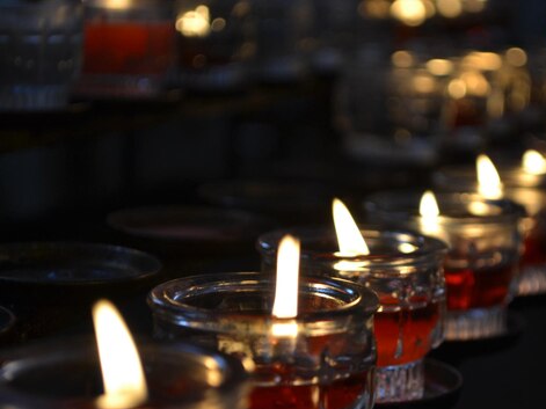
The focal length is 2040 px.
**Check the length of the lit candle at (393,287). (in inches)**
2.8

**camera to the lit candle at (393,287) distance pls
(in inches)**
26.5

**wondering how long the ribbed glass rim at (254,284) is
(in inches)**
2.6

